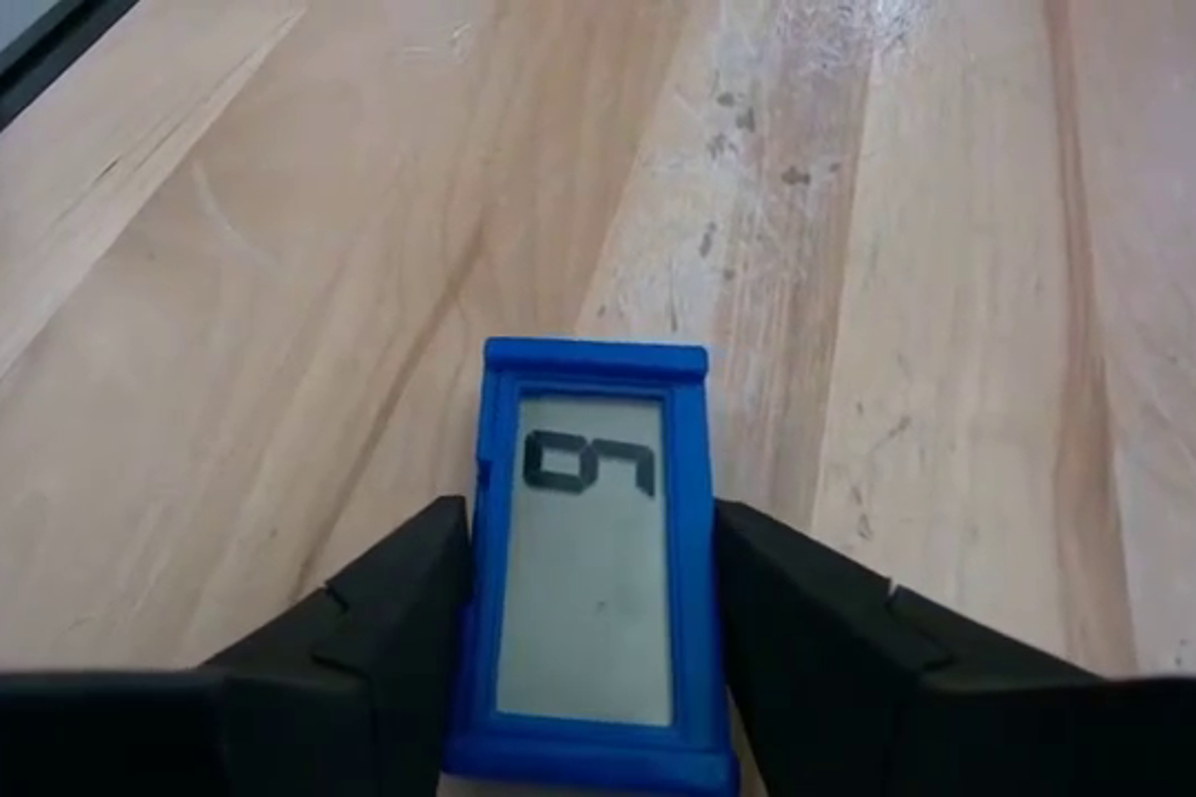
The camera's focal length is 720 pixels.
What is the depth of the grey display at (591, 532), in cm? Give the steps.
Actual size ≈ 4.3 cm
Opposite edges: (582, 717), (598, 398)
Apparent size = √((598 - 582)² + (717 - 398)²) = 319 px
Distance = focal length × actual size / apparent size = 720 × 4.3 / 319 = 9.7 cm
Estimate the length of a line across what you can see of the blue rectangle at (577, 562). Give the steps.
Actual size ≈ 3.1 cm
Opposite edges: (474, 556), (712, 571)
Apparent size = √((712 - 474)² + (571 - 556)²) = 238 px
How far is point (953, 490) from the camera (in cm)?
10.3
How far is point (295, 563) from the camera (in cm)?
10.3
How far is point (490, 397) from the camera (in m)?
0.11
